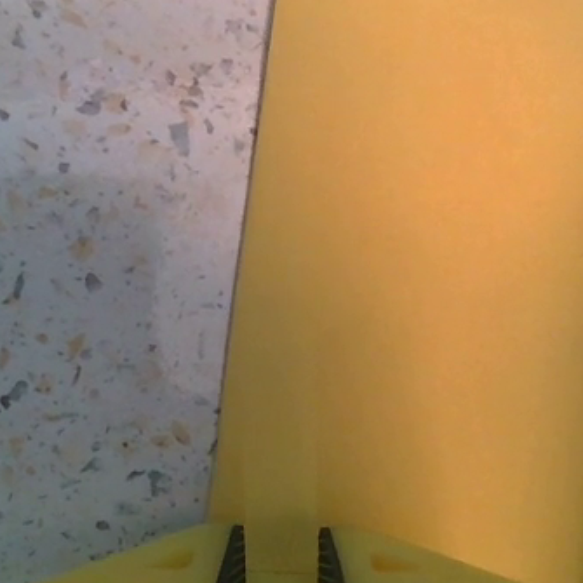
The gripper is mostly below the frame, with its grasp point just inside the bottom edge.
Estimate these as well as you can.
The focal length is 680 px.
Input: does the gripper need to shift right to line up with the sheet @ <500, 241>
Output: yes
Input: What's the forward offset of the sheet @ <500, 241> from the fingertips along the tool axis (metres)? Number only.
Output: 0.035
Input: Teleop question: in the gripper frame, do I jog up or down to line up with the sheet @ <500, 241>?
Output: up
